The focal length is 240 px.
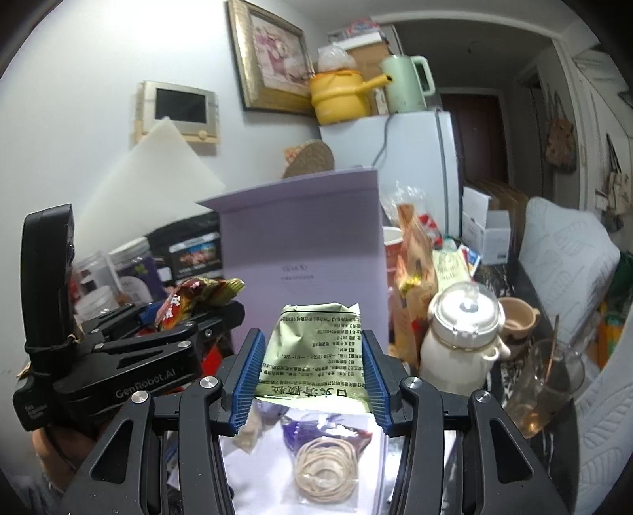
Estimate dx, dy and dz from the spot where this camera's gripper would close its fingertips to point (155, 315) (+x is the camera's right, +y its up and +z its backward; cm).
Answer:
(-13.0, -0.1, -4.0)

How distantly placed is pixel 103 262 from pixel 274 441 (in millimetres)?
352

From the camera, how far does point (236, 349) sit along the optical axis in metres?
0.341

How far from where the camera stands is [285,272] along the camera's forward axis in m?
0.310

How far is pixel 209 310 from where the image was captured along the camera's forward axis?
0.147m

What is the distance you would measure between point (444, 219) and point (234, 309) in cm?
84.7

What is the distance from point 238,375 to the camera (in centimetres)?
7.9

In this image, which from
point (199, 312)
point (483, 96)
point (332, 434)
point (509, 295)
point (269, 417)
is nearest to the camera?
point (199, 312)

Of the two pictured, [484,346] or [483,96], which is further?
[483,96]

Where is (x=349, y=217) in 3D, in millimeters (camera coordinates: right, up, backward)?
(46, 63, -284)

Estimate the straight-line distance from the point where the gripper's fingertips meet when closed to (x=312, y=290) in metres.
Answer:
0.173

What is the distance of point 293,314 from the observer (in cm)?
11.4

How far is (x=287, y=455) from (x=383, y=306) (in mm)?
223

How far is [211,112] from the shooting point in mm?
484

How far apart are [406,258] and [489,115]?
3.696 metres

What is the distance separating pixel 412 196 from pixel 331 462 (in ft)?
2.002

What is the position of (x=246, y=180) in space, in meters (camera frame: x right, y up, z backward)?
(-0.188, 0.262, -0.658)

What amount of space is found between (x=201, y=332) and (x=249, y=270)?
0.201 meters

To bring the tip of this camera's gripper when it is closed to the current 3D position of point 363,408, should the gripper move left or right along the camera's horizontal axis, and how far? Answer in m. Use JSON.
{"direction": "right", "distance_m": 0.021}

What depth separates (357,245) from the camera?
0.284 m

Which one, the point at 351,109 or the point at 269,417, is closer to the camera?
the point at 269,417

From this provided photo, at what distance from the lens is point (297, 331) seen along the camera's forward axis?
109 mm

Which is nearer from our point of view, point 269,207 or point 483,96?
point 269,207

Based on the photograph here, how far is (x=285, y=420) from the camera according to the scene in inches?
11.35

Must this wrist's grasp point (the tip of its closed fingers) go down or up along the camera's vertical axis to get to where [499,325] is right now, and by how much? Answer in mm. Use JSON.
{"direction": "down", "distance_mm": 21}

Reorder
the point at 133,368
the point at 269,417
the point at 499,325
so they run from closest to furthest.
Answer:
the point at 133,368 → the point at 499,325 → the point at 269,417

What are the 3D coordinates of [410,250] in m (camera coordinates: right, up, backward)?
(0.119, 0.024, -0.276)
